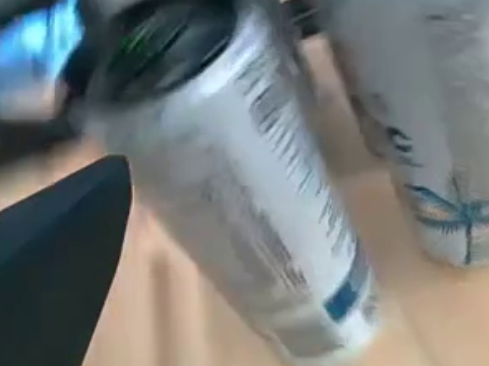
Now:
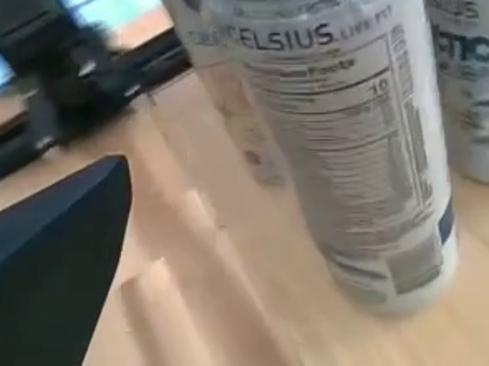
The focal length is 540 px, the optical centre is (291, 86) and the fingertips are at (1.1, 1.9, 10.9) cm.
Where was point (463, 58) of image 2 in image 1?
[390, 145]
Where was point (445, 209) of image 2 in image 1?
[335, 291]
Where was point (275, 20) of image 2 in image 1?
[129, 127]
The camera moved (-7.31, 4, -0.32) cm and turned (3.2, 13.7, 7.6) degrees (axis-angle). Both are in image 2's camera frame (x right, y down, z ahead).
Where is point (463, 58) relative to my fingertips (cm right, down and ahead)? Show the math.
Match in image 1: (390, 145)
Lens distortion: small
Without the rotation = (390, 145) rotated by (-3.2, -13.7, -7.6) degrees = (269, 170)
Shift in x = 269 - 463 = -194 px
Pixels from centre = 269 - 291 = -22 px
Depth = (focal length * move right - pixels from centre * move ahead) / shift = (540 * (-7.31) - (-22) * (-0.32)) / (-194) = (-3947.4 - 7.04) / (-194) = -3954.44 / (-194) = 20.4 cm
Right of the camera = (x - centre x) * depth / focal length = (463 - 291) * 20.4 / 540 = 6.5 cm
Down from the camera = (y - centre y) * depth / focal length = (58 - 86) * 20.4 / 540 = -1.1 cm
Offset = (right, down, depth) - fingertips = (6.5, -1.1, 20.4) - (1.1, 1.9, 10.9) = (5.4, -3.0, 9.5) cm
Between the fingers? no
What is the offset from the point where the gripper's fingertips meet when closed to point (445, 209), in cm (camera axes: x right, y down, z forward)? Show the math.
Match in image 1: (335, 291)
Lens distortion: small
Without the rotation = (335, 291) rotated by (-3.2, -13.7, -7.6) degrees = (235, 328)
Shift in x = 235 - 445 = -210 px
Pixels from centre = 235 - 291 = -56 px
Depth = (focal length * move right - pixels from centre * move ahead) / shift = (540 * (-7.31) - (-56) * (-0.32)) / (-210) = (-3947.4 - 17.92) / (-210) = -3965.32 / (-210) = 18.9 cm
Right of the camera = (x - centre x) * depth / focal length = (445 - 291) * 18.9 / 540 = 5.4 cm
Down from the camera = (y - centre y) * depth / focal length = (209 - 86) * 18.9 / 540 = 4.3 cm
Offset = (right, down, depth) - fingertips = (5.4, 4.3, 18.9) - (1.1, 1.9, 10.9) = (4.3, 2.4, 8.0) cm
Between the fingers? no
